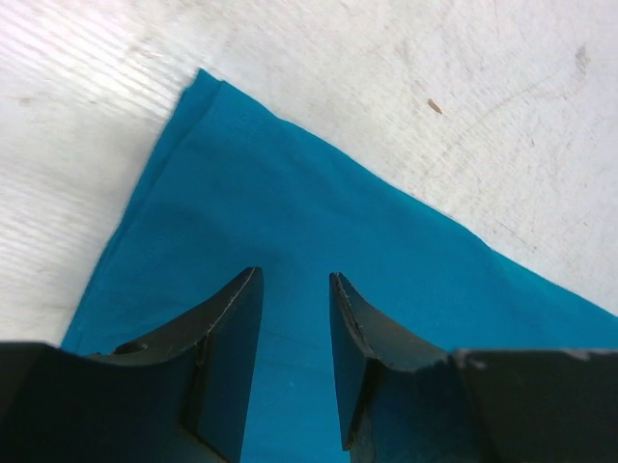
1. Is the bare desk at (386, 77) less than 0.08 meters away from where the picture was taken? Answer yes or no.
no
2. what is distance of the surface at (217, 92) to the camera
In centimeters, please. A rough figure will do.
17
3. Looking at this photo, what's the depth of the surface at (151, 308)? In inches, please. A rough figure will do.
7
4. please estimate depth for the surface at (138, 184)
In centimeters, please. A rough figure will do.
17
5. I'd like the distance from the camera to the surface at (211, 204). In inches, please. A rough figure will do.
7
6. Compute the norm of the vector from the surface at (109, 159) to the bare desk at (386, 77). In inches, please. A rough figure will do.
6
